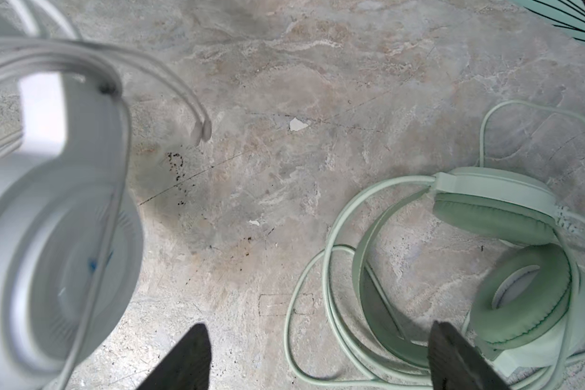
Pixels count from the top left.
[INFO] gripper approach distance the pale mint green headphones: 10.6 cm
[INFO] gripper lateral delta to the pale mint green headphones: right 16.8 cm
